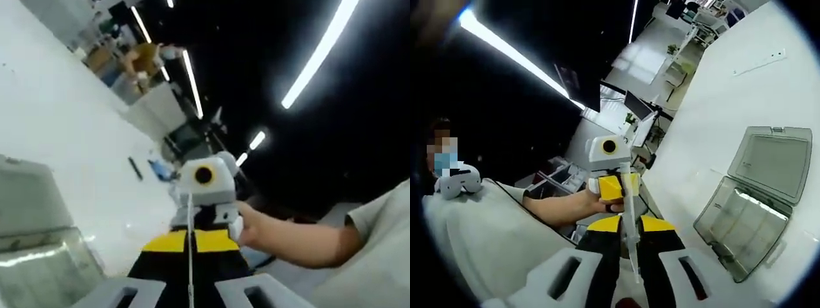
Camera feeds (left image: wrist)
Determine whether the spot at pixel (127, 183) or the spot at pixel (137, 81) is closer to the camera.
The spot at pixel (127, 183), it seems.
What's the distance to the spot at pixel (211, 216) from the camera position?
22 centimetres from the camera.
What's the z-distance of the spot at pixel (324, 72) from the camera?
It's roughly 203 centimetres from the lens.
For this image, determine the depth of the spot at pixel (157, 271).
About 6 centimetres from the camera.
